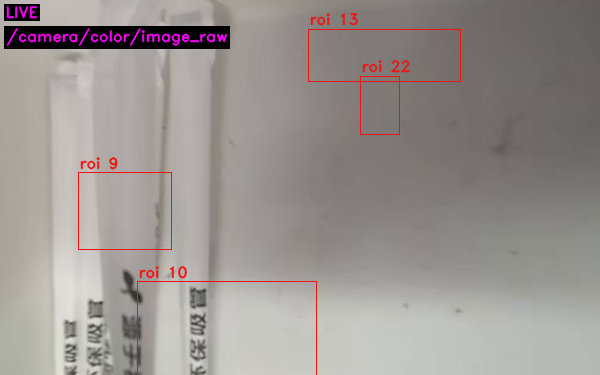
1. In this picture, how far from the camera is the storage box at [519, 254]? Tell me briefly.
Maybe 16.6 centimetres.
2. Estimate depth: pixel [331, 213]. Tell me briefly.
16.6 centimetres or so.
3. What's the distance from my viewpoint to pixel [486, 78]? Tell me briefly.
16.5 centimetres from the camera.
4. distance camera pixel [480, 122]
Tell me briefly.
Roughly 16.6 centimetres from the viewpoint.
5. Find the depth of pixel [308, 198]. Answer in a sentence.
The depth is 16.6 centimetres.
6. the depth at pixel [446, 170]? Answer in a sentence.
Its depth is about 16.6 centimetres.
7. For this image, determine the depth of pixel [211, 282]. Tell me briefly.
16.7 centimetres.
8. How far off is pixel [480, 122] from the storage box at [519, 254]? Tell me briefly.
Looks like 3.5 centimetres.
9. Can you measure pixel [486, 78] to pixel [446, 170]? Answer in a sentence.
The distance is about 2.5 centimetres.
